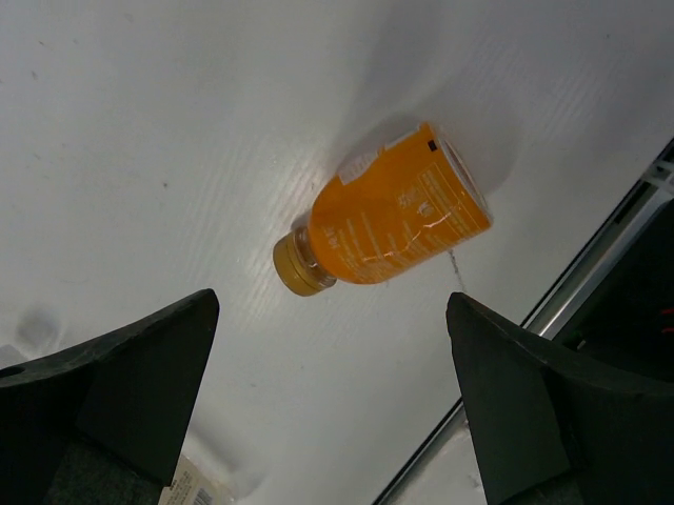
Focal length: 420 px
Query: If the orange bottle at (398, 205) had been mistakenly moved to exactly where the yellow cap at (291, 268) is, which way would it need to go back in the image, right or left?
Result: right
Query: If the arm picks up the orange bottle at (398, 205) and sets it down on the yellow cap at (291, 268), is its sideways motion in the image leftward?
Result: yes
